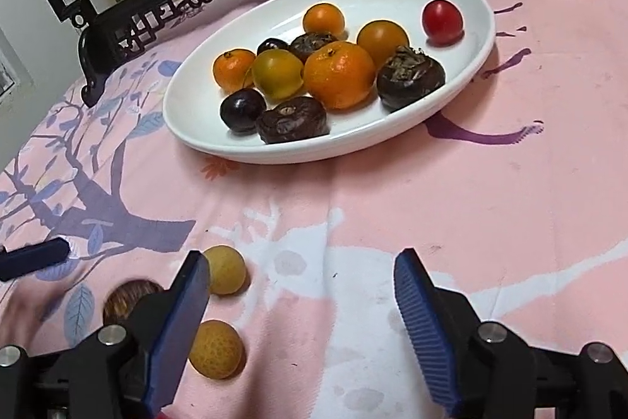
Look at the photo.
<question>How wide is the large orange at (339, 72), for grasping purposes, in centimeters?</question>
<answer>4.4 cm.</answer>
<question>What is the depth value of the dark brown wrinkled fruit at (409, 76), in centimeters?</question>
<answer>20.8 cm.</answer>
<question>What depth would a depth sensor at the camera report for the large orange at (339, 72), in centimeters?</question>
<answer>22.9 cm.</answer>
